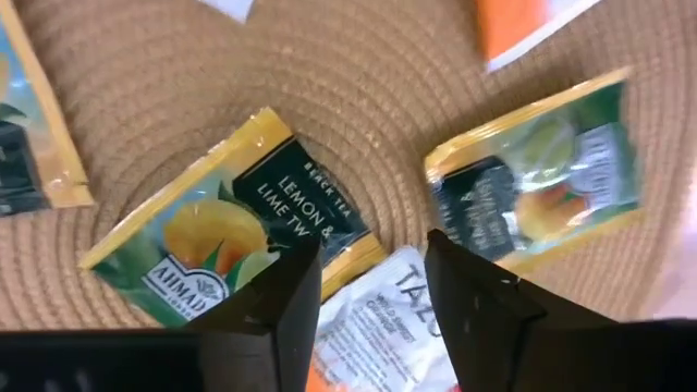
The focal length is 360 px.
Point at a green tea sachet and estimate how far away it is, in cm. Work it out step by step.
Position in the image: (534, 181)
Opposite edges: (444, 223), (628, 143)
Span in pixels = √((628 - 444)² + (223 - 143)²) = 201 px
True span ≈ 8.1 cm
Depth = focal length × true span / span in pixels = 360 × 8.1 / 201 = 14.5 cm
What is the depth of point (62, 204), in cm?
11.2
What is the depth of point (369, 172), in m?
0.127
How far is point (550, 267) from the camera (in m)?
0.151
